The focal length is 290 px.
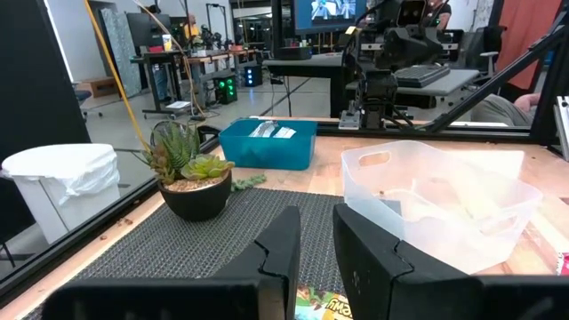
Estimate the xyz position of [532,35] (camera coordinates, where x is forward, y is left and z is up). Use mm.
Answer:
(3377, -2913, 1514)

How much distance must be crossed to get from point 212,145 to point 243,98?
456.2 centimetres

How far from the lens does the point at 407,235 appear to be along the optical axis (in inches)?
11.24

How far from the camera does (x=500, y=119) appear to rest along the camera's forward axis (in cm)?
117.9

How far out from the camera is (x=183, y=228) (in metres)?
0.395

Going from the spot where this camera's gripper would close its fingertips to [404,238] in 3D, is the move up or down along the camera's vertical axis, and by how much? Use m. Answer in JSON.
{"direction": "down", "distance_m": 0.058}

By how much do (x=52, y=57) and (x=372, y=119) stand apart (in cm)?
226.3

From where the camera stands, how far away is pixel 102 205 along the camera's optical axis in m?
1.386

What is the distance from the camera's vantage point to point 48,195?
1.288 metres

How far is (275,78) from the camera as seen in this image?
1389 mm

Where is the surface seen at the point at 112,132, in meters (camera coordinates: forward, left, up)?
(3.603, 2.200, 0.378)

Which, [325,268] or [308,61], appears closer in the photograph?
[325,268]

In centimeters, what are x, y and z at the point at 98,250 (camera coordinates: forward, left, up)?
(35.8, 23.7, -11.0)

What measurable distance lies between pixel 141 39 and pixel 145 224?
12.803 feet

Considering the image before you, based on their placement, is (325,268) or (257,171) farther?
(257,171)

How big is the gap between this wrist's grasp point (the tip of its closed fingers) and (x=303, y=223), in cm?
29.3

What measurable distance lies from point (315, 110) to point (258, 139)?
289.7 centimetres

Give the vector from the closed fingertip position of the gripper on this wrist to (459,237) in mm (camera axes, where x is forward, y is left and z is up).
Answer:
(164, -155, -53)

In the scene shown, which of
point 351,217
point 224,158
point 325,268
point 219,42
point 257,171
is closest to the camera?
point 351,217

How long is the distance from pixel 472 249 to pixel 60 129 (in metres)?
2.467

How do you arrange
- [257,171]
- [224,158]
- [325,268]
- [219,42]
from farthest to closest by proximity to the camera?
[219,42] → [224,158] → [257,171] → [325,268]

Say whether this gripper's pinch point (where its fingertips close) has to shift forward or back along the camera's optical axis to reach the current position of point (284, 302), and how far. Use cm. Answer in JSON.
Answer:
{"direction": "back", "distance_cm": 5.0}

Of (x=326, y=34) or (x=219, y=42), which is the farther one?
(x=219, y=42)

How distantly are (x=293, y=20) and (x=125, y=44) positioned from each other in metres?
4.095

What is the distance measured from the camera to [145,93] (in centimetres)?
493.0

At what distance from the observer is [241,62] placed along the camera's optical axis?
16.874ft

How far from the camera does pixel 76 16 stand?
170.53 inches
